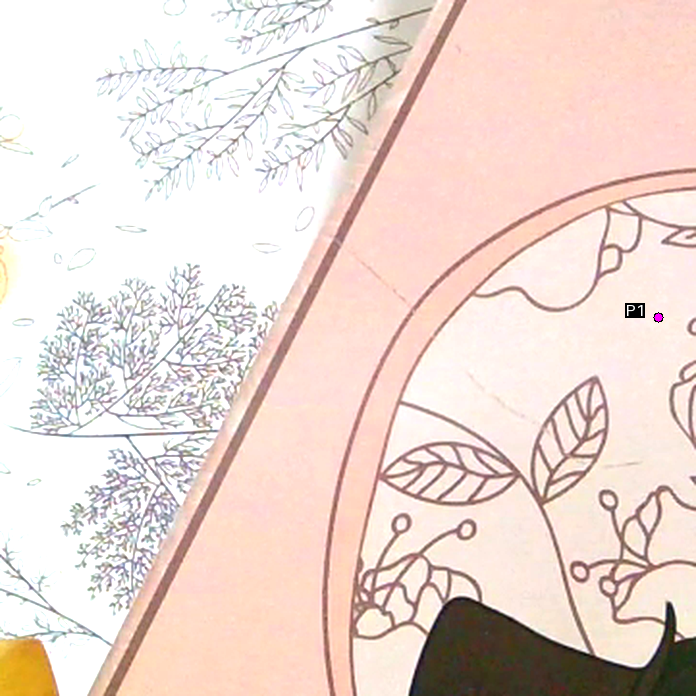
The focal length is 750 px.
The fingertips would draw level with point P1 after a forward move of 2.6 cm.
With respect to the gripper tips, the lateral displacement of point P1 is 3.1 cm to the right.
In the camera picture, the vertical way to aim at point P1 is up.
